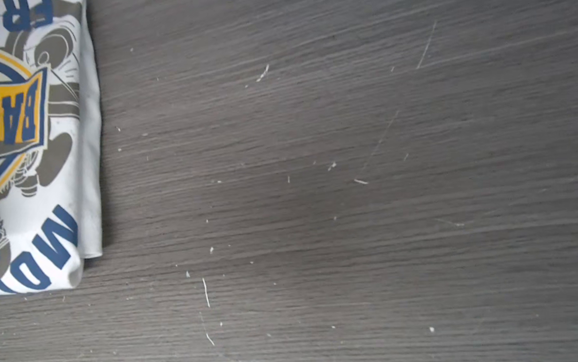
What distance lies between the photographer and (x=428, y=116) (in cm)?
20.9

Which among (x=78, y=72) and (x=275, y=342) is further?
(x=78, y=72)

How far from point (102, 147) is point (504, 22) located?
25.0 centimetres

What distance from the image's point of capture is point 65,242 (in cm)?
16.9

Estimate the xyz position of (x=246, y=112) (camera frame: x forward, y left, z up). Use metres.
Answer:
(0.216, 0.029, 0.041)

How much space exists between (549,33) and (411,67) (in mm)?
63

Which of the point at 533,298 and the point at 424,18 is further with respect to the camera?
the point at 424,18

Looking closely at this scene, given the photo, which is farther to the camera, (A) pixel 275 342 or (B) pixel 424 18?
(B) pixel 424 18

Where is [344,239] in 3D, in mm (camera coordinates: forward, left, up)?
(196, -29, -32)

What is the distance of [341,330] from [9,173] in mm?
224

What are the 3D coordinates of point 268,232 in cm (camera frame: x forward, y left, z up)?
(19.9, 1.4, -3.0)

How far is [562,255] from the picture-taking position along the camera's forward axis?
0.190 meters

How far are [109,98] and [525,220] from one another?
0.259 meters

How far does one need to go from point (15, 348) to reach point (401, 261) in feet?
0.867

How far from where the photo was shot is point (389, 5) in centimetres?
22.6

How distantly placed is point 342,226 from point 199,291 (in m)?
0.093

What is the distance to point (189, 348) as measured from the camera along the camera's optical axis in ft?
0.606

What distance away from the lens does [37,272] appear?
0.163 meters

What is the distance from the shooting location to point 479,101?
0.210 m

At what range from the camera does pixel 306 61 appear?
0.726 ft

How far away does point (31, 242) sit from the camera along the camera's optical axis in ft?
0.542
